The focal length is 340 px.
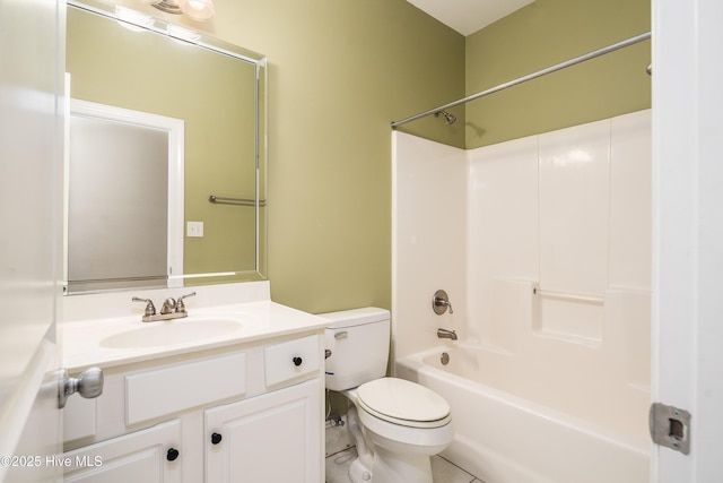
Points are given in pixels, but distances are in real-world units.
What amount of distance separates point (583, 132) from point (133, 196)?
7.81ft

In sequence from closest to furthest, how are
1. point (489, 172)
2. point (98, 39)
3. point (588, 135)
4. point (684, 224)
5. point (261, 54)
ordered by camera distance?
point (684, 224), point (98, 39), point (261, 54), point (588, 135), point (489, 172)

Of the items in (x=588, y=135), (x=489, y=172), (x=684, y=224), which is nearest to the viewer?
(x=684, y=224)

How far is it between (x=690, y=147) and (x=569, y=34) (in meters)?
2.22

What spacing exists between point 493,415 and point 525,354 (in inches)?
30.0

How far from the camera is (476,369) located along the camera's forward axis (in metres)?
2.36

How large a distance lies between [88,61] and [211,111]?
440 mm

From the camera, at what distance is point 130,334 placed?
1.18 m

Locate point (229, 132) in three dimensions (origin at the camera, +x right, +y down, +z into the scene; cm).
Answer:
(-61, -50, 159)

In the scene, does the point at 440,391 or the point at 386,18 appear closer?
the point at 440,391

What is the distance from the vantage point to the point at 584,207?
6.72 ft

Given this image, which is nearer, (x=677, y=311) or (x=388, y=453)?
(x=677, y=311)

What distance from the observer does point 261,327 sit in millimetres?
1184

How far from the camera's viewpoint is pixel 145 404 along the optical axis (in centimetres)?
90

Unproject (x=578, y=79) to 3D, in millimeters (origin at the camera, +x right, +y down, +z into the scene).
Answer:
(1339, -995, 2123)

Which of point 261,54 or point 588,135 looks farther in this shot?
point 588,135

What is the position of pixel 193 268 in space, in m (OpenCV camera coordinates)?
(-0.72, 0.12, 1.49)

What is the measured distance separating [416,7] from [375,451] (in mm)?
2640

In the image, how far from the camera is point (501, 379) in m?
2.28

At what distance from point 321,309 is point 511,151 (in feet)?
5.51

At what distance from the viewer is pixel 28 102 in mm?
384

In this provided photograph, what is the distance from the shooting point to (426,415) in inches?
53.3

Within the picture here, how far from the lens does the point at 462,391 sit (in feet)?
5.61
